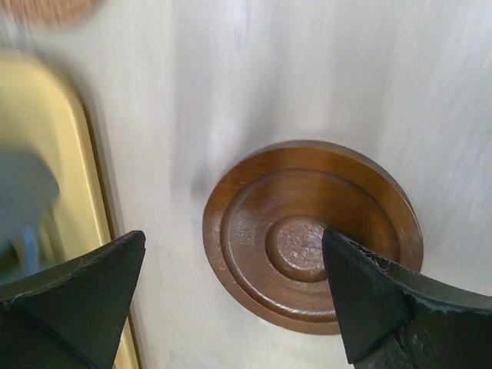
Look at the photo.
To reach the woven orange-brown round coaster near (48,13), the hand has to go left.
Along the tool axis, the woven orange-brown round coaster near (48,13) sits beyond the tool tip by 8.9 centimetres.
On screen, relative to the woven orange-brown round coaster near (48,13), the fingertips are lower.
